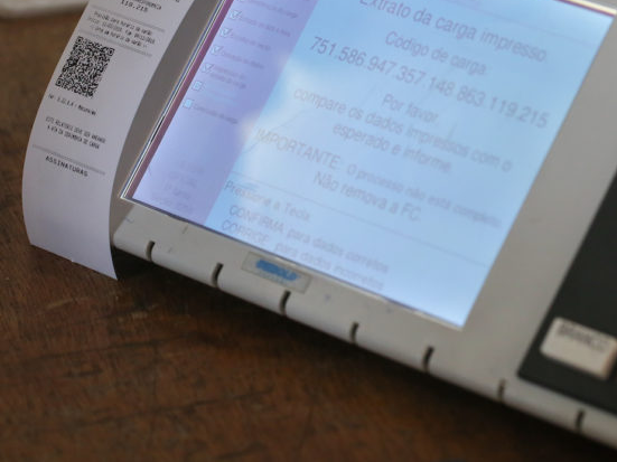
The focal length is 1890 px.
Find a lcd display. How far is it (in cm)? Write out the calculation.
Pixel: (371, 111)
Edge pixels: (146, 151), (586, 71)
Apparent size = √((586 - 146)² + (151 - 71)²) = 447 px
Actual size ≈ 16.6 cm
Depth = focal length × actual size / apparent size = 1890 × 16.6 / 447 = 70.2 cm
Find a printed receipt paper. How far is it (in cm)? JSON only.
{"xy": [155, 19], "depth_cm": 72.4}
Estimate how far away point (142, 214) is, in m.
0.722
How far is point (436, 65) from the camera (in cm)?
69.6
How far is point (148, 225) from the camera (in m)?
0.719
